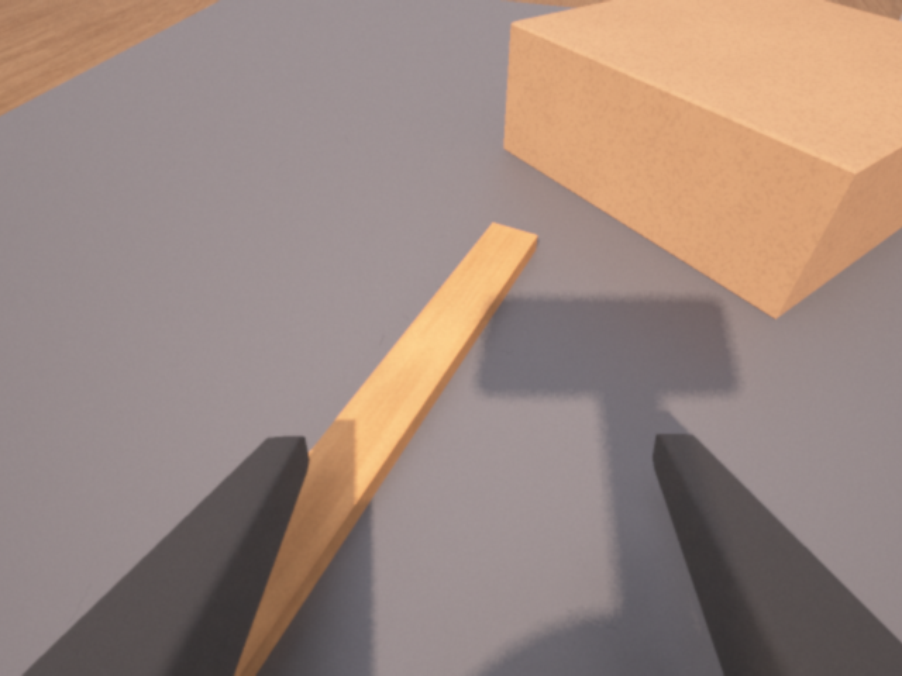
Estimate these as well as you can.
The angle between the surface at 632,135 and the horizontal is 90°.
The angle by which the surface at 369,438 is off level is 0°.
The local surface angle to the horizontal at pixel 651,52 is 0°.
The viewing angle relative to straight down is 45°.
